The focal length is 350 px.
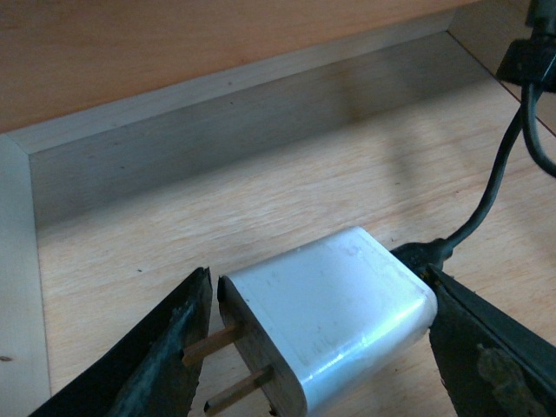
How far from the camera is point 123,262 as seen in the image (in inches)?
7.50

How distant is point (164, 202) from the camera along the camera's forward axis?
209mm

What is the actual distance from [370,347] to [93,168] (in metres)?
0.20

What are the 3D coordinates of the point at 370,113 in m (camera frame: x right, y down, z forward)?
(0.068, -0.073, 0.252)

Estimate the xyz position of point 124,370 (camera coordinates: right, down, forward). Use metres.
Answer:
(-0.029, 0.030, 0.066)

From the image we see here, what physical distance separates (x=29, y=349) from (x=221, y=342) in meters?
0.13

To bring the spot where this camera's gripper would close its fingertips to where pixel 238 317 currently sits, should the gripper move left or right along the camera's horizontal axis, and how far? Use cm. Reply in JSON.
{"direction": "left", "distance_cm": 1.9}

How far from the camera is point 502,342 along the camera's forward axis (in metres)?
0.07

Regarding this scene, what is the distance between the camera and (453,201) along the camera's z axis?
21.7cm

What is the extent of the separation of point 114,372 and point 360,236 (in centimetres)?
7.1

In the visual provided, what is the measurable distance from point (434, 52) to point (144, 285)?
28.6 centimetres

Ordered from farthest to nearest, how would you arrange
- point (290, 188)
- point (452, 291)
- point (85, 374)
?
point (290, 188)
point (452, 291)
point (85, 374)

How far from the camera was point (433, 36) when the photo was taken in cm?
29.8

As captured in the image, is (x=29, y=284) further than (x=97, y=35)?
Yes

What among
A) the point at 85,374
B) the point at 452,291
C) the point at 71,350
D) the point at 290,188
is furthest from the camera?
the point at 290,188

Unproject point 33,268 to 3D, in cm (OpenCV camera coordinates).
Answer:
(-12.9, 2.9, 18.1)

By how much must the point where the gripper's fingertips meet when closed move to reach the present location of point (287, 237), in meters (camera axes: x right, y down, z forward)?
(-0.003, -0.007, 0.101)

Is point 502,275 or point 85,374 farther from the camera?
point 502,275

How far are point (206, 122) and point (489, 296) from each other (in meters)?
0.20

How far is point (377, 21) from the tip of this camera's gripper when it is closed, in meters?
0.09

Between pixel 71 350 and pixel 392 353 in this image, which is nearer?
pixel 392 353

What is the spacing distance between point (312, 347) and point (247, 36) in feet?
0.28

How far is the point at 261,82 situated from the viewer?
0.26 m

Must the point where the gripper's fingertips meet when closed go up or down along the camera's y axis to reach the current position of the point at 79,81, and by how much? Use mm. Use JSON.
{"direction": "up", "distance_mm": 57}

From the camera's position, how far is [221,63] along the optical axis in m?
0.10

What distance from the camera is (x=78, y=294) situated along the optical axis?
183 millimetres

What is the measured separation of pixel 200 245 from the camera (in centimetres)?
19.8
